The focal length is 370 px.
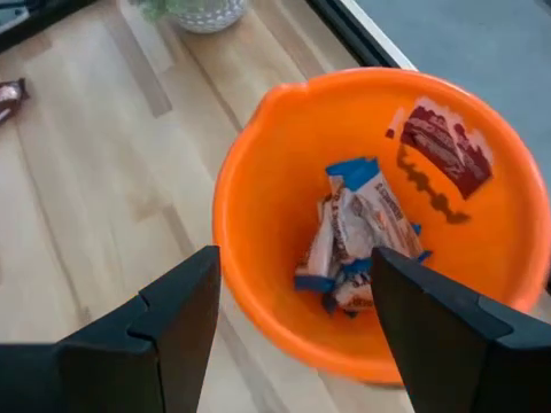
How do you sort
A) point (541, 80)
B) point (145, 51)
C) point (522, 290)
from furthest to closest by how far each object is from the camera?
1. point (541, 80)
2. point (145, 51)
3. point (522, 290)

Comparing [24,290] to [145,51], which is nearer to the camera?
[24,290]

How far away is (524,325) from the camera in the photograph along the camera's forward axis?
6.3cm

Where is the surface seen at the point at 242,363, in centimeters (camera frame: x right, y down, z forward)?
(-2.7, 12.6, 30.2)

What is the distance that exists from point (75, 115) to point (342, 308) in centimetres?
34.6

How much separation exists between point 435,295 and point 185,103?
36.2cm

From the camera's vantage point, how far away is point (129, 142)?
0.383m

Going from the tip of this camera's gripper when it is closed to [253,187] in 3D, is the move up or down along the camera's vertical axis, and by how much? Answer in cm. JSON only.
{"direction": "up", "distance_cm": 2.9}

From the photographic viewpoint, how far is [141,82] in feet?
1.334

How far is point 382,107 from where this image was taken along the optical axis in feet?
0.769

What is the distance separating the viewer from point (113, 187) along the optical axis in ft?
1.211

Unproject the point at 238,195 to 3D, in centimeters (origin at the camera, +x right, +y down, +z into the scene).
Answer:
(-2.1, -0.6, 21.4)

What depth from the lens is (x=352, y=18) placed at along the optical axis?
376mm

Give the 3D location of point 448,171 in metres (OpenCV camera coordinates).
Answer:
(0.112, -0.023, 0.243)

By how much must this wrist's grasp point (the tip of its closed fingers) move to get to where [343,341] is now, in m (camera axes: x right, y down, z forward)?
(0.028, 0.056, 0.095)

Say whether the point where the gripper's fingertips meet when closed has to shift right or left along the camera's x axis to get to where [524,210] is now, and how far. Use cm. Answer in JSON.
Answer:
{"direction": "right", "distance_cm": 11.6}

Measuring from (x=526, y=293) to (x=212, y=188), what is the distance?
0.851ft

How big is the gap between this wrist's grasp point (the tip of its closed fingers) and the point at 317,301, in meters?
0.180

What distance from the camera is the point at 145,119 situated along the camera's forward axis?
15.34 inches

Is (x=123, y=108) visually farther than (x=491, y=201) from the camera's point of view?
Yes

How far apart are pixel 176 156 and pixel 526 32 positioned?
146.0 centimetres

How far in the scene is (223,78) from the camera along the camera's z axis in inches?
15.48

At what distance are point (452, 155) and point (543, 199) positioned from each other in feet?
0.199

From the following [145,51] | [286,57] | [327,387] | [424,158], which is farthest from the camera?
[145,51]

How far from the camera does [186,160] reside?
1.208 ft

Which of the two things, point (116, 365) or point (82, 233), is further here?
point (82, 233)

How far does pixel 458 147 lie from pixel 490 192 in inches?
1.27
